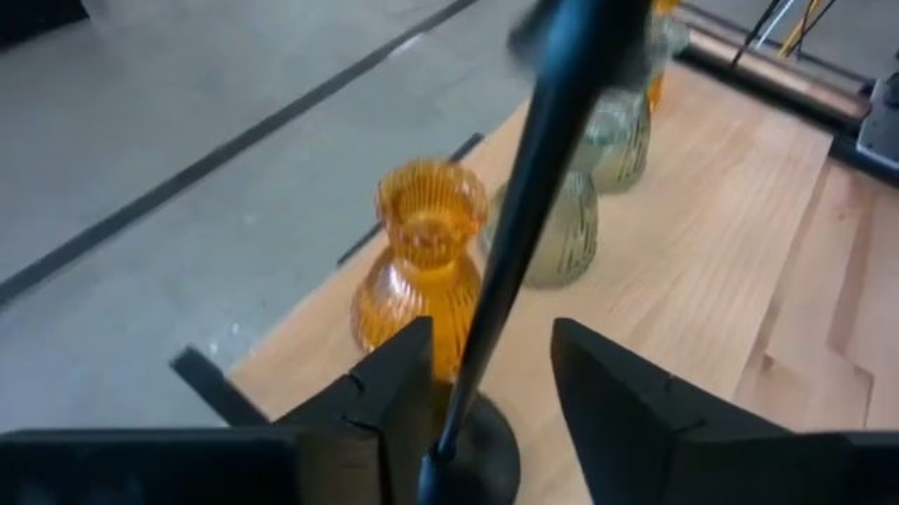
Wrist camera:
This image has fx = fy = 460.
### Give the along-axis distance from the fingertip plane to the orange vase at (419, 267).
7.3 centimeters from the fingertips.

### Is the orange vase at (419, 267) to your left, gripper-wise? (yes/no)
Yes

